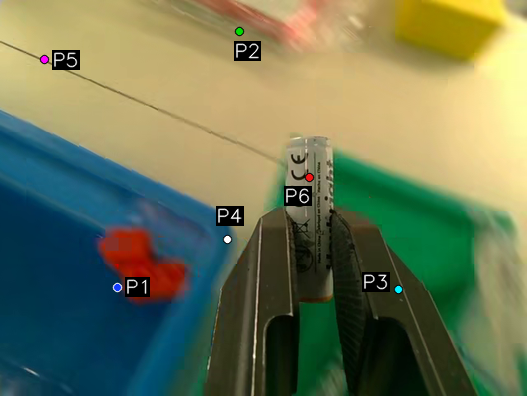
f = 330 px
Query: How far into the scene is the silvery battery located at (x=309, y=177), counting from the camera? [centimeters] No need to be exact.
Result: 9
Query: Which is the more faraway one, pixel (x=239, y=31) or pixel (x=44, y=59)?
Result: pixel (x=239, y=31)
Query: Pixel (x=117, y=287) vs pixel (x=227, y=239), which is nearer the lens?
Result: pixel (x=227, y=239)
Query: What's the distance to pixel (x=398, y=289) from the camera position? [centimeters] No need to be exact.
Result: 6
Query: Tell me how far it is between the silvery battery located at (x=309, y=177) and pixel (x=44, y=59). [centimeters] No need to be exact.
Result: 28
